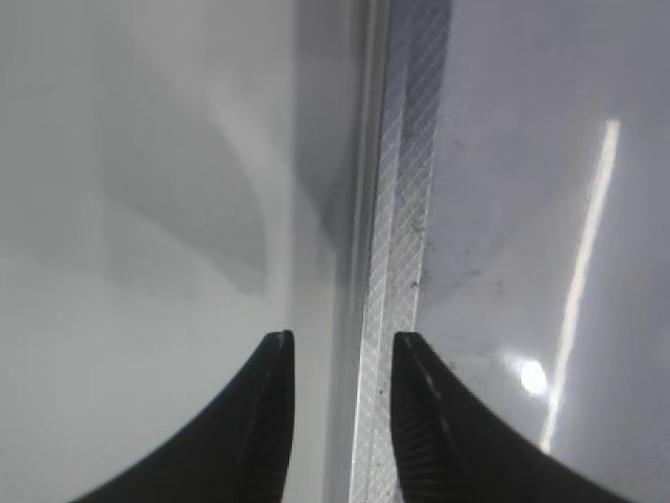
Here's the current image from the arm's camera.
Depth reading at the frame strip at (402,210)? (in mm) -> approximately 129 millimetres
More than 73 millimetres between the camera and the spot at (360,472)? Return a boolean. -> true
Distance of the spot at (152,385) from camera < 57 millimetres? Return a boolean. -> false
Depth check: which is nearer the camera, the spot at (528,249) or the spot at (153,23)? -> the spot at (153,23)
Report the depth value at the spot at (204,226). (in mm) -> approximately 123 millimetres
From this vantage point, how far off is the spot at (89,357)? (in mm) -> approximately 126 millimetres
Using depth, how far is the spot at (153,23) from the frame strip at (402,210)? (in mm) -> approximately 70 millimetres
